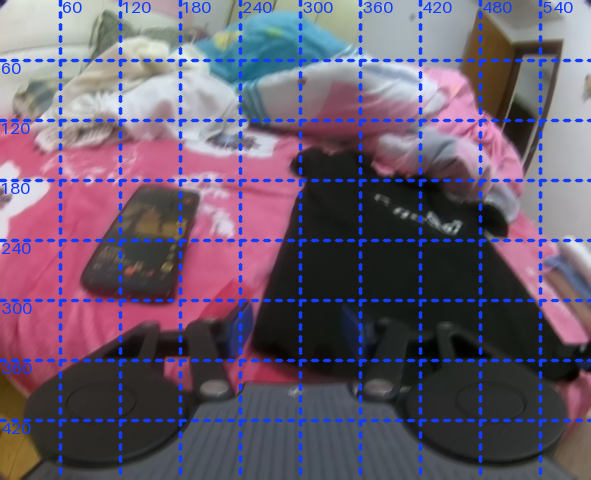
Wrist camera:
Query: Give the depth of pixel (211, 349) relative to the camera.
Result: around 83 millimetres
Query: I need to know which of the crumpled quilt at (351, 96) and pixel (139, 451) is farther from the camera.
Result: the crumpled quilt at (351, 96)
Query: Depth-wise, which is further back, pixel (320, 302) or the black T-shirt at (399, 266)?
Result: the black T-shirt at (399, 266)
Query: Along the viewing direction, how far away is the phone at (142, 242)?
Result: around 203 millimetres
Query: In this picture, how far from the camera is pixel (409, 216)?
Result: around 413 millimetres
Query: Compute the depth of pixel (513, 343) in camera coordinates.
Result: around 219 millimetres
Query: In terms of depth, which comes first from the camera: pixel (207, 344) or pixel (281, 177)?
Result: pixel (207, 344)
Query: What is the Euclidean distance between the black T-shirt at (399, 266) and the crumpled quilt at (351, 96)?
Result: around 481 millimetres
